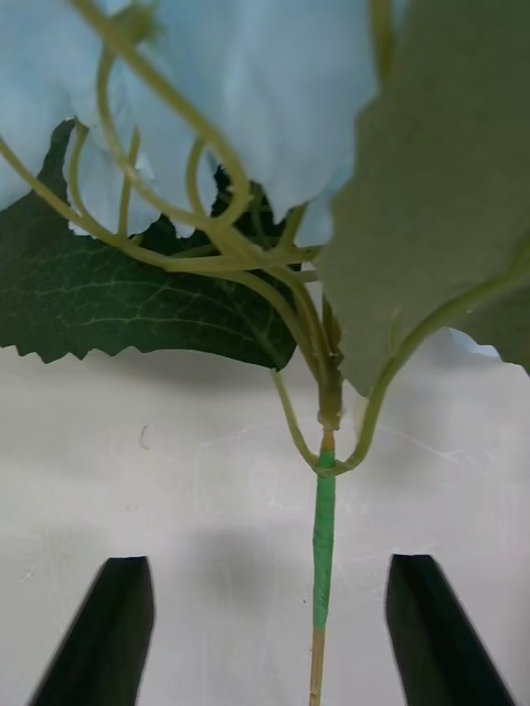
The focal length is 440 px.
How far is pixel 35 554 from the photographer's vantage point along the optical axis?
0.13 m

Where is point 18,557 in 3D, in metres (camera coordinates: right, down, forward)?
(-0.073, 0.062, 0.131)

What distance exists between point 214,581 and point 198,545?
0.01 metres

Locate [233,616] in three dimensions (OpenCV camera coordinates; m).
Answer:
(-0.008, 0.085, 0.140)

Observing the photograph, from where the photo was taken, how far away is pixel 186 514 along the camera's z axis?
0.431 ft

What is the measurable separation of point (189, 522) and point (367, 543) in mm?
56

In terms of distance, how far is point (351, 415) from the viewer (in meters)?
0.13

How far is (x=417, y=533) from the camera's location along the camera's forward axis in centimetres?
13.8

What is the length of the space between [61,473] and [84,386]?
0.091 feet

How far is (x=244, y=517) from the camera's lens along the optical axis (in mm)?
133

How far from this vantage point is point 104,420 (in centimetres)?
12.4

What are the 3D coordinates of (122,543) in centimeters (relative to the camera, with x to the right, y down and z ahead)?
(-4.2, 5.8, 13.2)

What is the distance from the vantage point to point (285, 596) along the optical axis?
0.14 meters

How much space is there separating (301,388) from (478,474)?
63mm

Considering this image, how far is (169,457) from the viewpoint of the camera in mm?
127

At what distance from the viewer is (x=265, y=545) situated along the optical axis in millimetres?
135

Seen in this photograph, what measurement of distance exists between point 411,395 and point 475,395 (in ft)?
0.07

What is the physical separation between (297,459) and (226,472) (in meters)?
0.02
